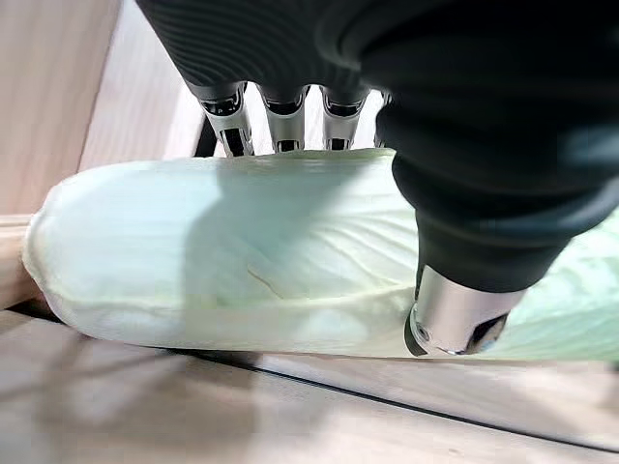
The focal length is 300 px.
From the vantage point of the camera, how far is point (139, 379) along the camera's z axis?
9.5 centimetres

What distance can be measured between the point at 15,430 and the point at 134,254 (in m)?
0.056

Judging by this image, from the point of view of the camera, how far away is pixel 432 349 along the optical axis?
0.312ft

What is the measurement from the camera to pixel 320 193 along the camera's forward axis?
115 mm

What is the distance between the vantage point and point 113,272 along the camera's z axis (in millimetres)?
106

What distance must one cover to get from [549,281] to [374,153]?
0.081m

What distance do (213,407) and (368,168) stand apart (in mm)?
99

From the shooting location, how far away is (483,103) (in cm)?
4.4

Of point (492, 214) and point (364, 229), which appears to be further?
point (364, 229)

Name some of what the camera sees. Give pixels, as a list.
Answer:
- cabbage [241,250]

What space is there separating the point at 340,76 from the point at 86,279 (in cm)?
10.5

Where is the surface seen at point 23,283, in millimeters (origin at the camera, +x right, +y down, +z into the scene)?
(-104, 12, 109)

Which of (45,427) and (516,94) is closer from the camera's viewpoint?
(516,94)

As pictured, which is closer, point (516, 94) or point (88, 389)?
point (516, 94)

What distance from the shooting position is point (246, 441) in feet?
0.286

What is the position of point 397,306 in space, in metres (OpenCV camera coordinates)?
(0.029, 0.020, 0.107)

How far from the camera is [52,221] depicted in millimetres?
109

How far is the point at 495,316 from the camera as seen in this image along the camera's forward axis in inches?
2.87
